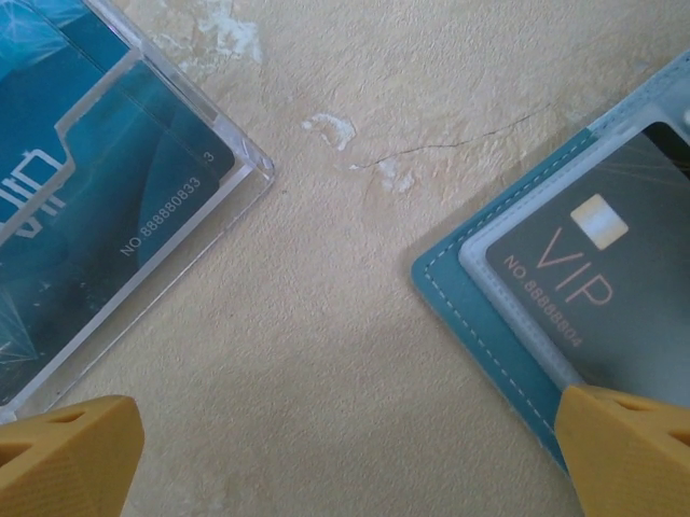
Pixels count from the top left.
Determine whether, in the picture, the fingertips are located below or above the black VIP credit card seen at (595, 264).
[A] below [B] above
A
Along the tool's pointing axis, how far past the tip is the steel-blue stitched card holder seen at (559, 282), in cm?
1.6 cm.
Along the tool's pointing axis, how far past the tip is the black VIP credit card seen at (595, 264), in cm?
1.7 cm.
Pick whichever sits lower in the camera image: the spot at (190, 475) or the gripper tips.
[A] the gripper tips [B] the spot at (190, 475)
B
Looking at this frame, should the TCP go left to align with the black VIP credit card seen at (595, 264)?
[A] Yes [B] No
B
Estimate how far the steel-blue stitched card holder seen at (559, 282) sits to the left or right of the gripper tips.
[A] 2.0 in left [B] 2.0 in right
B
